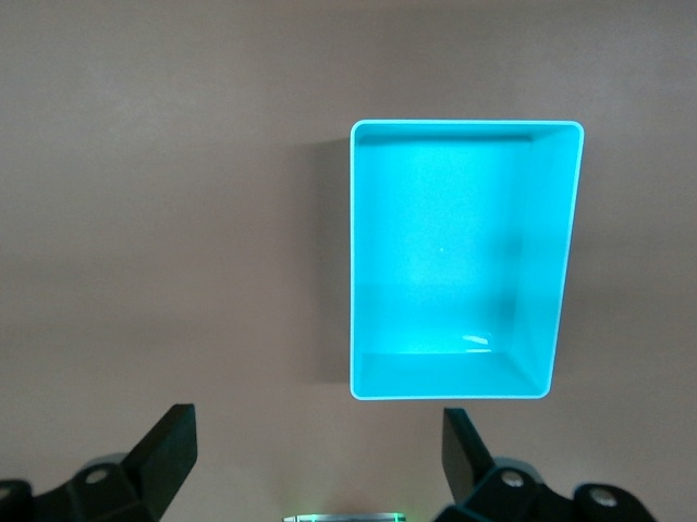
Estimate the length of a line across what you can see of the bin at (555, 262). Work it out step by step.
True size ≈ 23.6 cm
Edges: (351, 259), (567, 259)
Size in the image = 567 − 351 = 216 px
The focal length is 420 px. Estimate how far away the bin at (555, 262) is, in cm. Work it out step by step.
Depth = focal length × true size ÷ size in the image = 420 × 23.6 ÷ 216 = 45.9 cm
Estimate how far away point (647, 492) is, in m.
0.588
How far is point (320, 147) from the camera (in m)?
0.479
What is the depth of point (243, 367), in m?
0.544
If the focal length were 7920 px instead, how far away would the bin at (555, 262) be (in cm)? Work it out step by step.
Depth = focal length × true size ÷ size in the image = 7920 × 23.6 ÷ 216 = 865.3 cm
